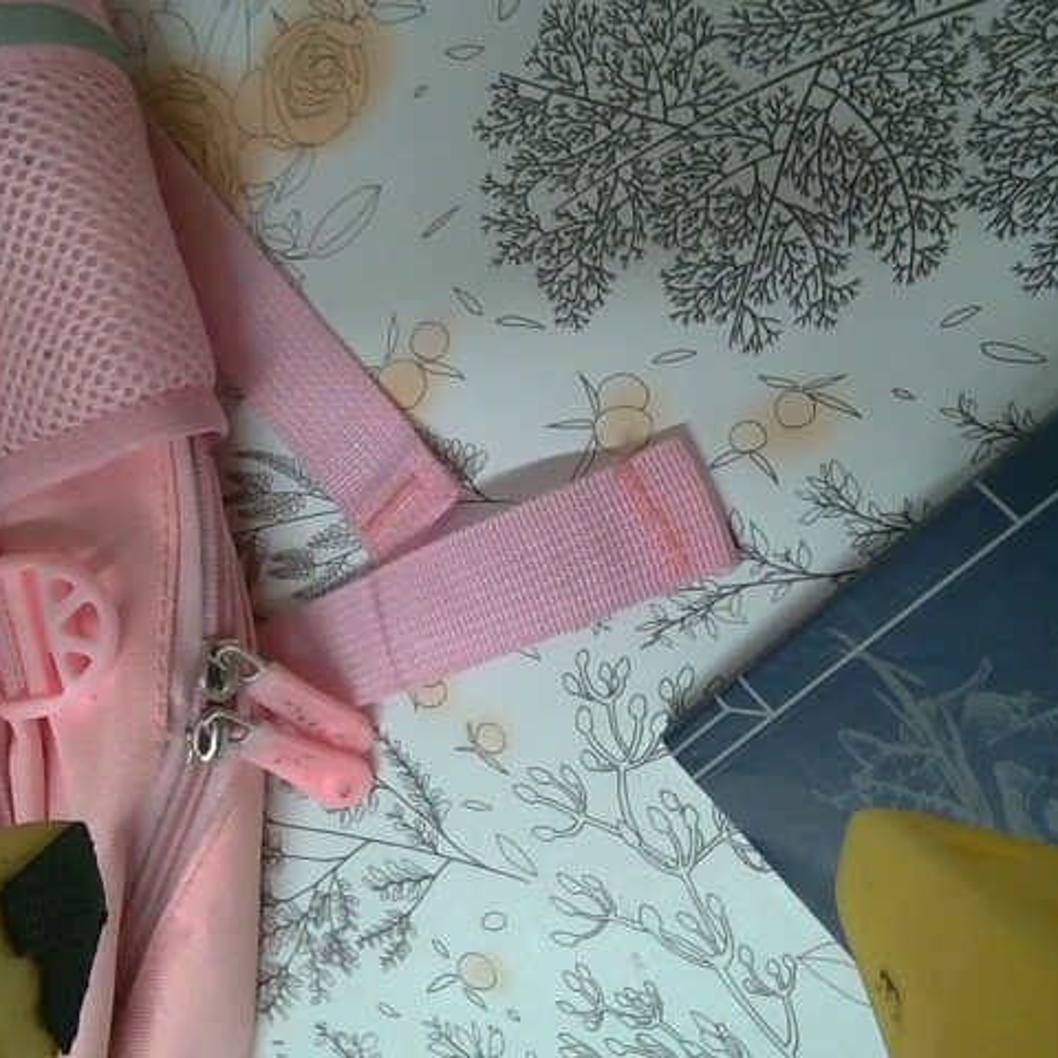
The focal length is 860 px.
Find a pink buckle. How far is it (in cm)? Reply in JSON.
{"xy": [40, 618], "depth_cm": 17.1}
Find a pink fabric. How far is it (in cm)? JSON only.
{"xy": [629, 534], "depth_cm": 16.4}
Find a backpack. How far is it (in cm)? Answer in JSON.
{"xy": [5, 296], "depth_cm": 16.9}
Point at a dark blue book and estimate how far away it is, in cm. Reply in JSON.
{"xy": [970, 684], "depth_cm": 13.6}
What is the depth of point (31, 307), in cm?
16.7
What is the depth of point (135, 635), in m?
0.175
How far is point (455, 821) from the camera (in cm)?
18.8
